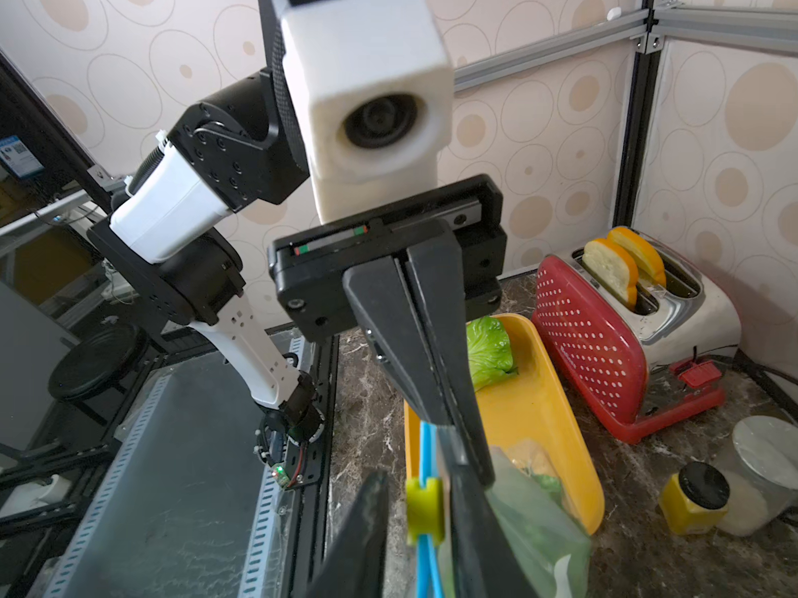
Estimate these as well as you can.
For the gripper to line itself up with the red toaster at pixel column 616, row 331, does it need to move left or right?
right
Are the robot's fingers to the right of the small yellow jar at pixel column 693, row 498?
no
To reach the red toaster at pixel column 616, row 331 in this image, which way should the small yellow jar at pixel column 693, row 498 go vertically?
up
